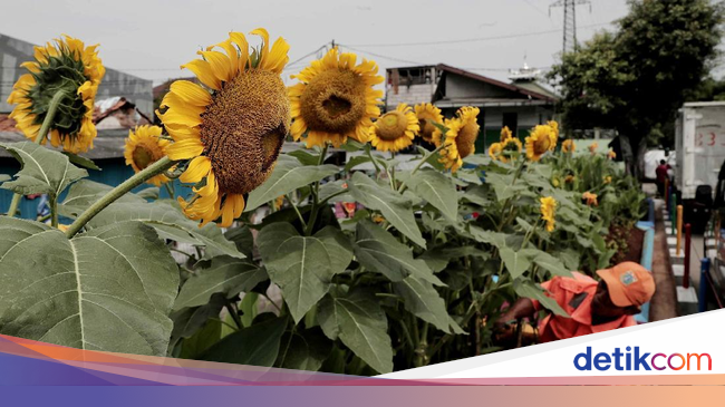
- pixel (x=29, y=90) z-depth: 2.12 meters
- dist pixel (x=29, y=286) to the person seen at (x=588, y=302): 2.66 meters
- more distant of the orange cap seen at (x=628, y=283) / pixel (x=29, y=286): the orange cap seen at (x=628, y=283)
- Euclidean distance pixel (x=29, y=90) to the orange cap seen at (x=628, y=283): 2.35 meters
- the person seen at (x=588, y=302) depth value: 3.65 meters
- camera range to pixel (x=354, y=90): 2.39 meters
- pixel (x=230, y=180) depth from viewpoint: 1.65 meters
